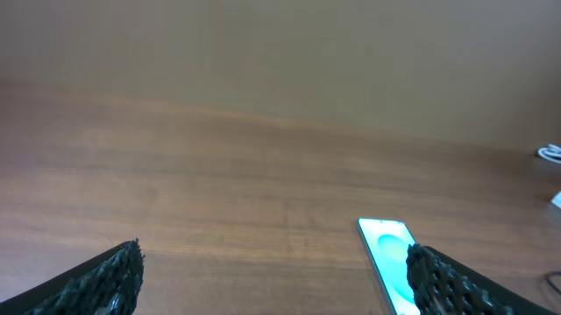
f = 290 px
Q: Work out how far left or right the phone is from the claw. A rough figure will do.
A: Right 14 cm
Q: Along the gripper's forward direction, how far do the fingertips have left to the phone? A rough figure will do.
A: Roughly 21 cm
